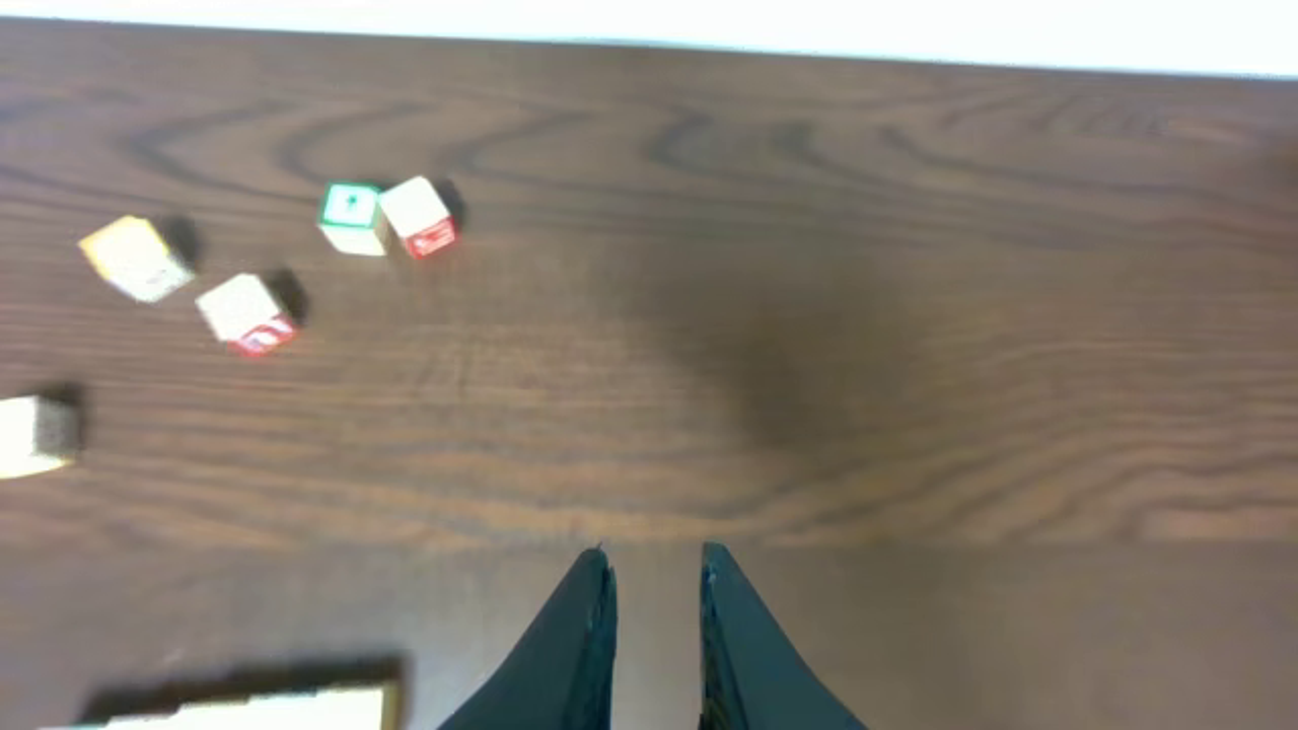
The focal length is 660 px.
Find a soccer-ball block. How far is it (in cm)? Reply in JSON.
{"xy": [37, 422], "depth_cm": 32.8}
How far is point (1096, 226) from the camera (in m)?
0.446
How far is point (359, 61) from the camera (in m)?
0.442
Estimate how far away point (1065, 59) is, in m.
0.486
